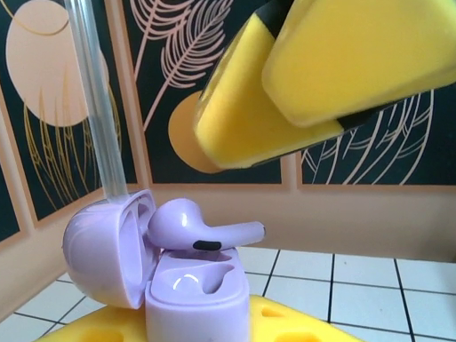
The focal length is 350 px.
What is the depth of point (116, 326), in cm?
7.0
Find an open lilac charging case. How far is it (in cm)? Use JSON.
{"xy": [195, 326], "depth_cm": 5.9}
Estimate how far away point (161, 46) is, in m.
0.733
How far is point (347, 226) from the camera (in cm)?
70.2
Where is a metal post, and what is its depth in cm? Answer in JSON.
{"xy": [91, 77], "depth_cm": 79.4}
